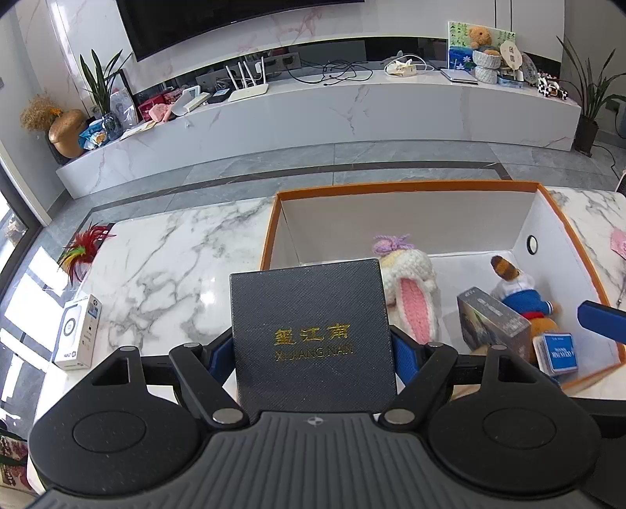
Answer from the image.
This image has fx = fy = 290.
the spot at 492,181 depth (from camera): 25.1 cm
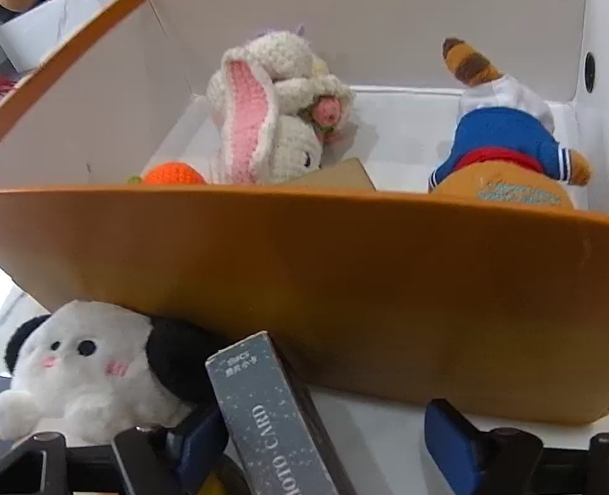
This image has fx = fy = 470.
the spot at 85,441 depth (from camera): 13.4 cm
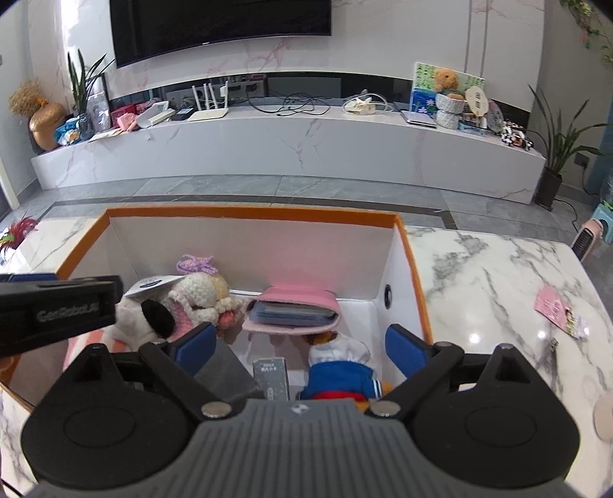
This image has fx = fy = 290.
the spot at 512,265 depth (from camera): 34.5 cm
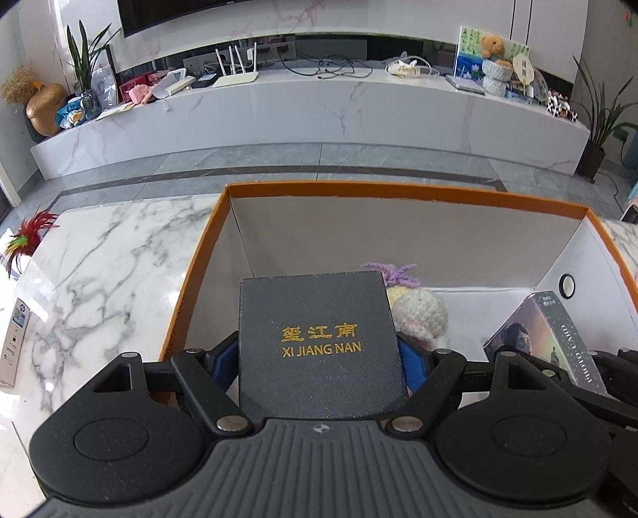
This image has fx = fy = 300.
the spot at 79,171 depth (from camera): 135.8 cm
